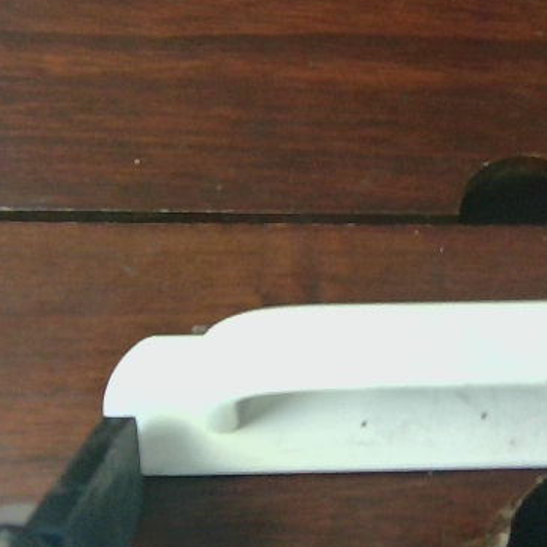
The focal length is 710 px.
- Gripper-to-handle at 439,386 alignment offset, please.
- right: 1.5 centimetres / up: 1.8 centimetres
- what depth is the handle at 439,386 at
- about 12.9 centimetres
